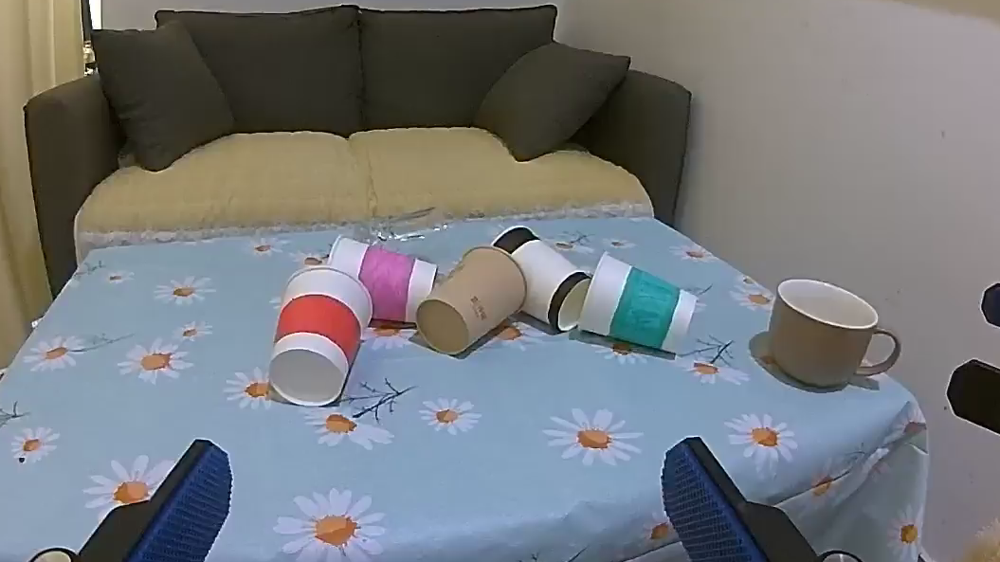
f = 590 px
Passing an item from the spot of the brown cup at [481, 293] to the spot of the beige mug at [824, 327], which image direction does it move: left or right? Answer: Right
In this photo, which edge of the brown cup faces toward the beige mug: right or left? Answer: Right
